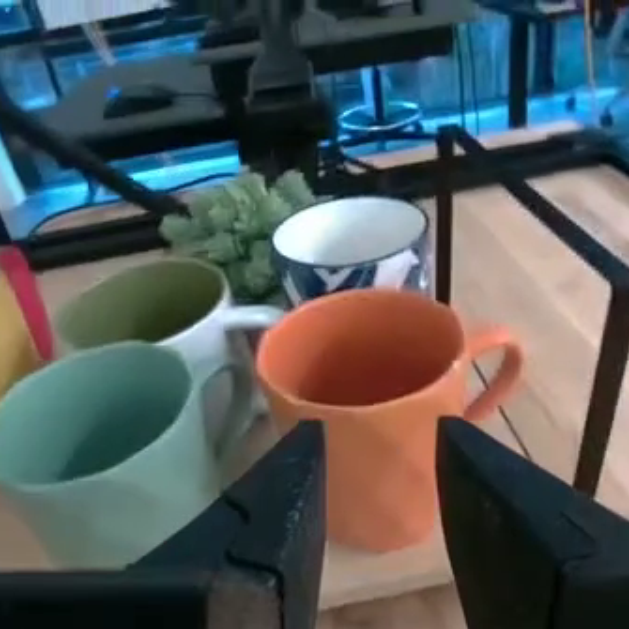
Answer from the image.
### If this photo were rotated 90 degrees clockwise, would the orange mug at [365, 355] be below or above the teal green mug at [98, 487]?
below

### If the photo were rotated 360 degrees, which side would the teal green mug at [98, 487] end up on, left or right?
left

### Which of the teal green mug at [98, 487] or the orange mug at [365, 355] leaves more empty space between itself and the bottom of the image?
the orange mug

